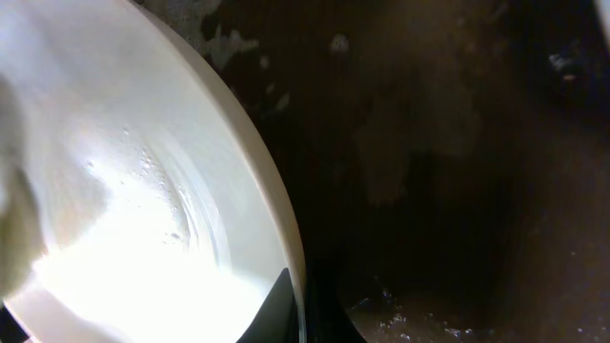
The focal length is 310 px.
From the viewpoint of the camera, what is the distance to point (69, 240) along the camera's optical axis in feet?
0.473

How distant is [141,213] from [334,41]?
10.2 cm

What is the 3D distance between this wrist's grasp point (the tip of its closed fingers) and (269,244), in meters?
0.016

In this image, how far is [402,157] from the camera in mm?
72

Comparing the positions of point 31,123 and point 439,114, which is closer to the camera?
point 439,114

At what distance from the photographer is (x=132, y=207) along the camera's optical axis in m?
0.126

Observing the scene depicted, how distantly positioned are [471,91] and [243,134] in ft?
0.197

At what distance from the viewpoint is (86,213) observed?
0.445 ft

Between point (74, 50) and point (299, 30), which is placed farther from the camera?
point (74, 50)

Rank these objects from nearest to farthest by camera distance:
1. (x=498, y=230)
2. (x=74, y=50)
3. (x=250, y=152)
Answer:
(x=498, y=230) → (x=250, y=152) → (x=74, y=50)

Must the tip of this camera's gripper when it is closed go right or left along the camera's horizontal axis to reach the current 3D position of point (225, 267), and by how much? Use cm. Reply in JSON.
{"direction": "left", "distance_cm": 2.8}

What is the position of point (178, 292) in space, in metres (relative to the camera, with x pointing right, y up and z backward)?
(-0.052, -0.051, -0.129)

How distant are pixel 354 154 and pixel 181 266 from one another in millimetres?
88

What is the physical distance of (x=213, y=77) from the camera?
0.314ft

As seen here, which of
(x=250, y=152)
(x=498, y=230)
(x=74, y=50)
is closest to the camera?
(x=498, y=230)

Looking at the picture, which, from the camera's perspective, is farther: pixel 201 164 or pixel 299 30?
pixel 201 164

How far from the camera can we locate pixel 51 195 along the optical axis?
0.460 feet

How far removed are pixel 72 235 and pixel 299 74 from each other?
135 mm

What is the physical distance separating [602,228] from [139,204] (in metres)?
0.138

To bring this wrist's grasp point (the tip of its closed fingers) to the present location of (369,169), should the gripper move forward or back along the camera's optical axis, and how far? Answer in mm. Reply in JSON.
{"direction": "back", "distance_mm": 18}

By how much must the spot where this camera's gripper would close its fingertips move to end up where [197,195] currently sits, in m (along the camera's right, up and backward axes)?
(-0.037, 0.026, -0.016)

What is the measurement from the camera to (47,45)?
11.7 centimetres

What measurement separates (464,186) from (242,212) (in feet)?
0.220

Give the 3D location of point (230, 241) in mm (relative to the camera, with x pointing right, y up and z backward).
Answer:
(-26, -25, -110)

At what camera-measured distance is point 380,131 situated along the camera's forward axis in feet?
0.240

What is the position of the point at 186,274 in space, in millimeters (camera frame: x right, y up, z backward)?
(-47, -42, -125)

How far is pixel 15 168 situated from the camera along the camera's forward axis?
0.459 ft
